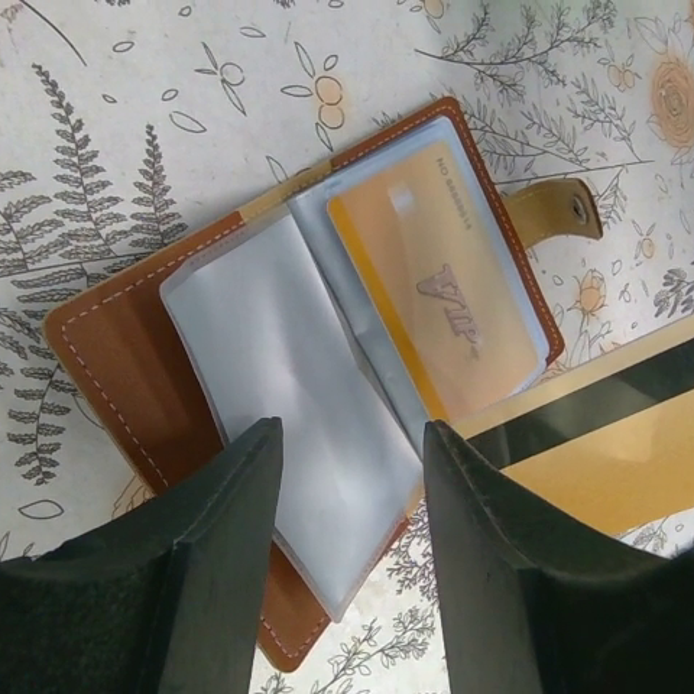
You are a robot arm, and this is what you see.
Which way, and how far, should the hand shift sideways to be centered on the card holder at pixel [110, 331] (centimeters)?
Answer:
left by 5.2 cm
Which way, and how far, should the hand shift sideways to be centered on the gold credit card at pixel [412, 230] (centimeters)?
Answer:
right by 1.7 cm
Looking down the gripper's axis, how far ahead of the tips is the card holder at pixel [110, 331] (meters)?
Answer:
approximately 0.007 m
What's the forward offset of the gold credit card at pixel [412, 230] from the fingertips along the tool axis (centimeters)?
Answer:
approximately 7.1 cm
